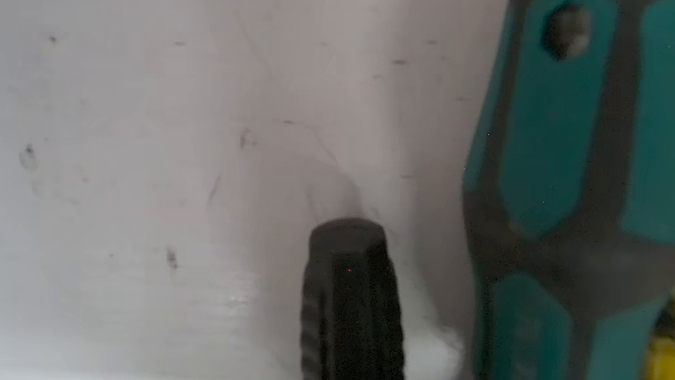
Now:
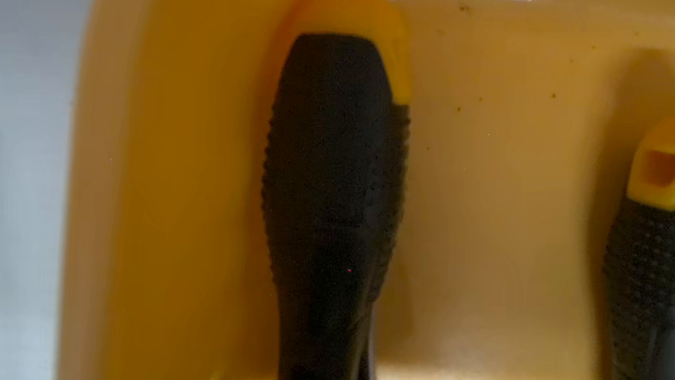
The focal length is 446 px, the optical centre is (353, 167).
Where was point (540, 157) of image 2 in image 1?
out of view
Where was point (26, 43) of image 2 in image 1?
out of view
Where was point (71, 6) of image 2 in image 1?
out of view
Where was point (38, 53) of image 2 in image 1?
out of view
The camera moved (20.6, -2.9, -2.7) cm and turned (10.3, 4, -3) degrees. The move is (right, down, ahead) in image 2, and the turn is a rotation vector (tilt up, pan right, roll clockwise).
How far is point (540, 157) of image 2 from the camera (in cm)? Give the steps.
Match in image 1: out of view, so can't triangulate
Depth by eye: about 11.0 cm
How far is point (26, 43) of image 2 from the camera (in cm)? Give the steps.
Match in image 1: out of view, so can't triangulate
Depth by eye: about 10.5 cm
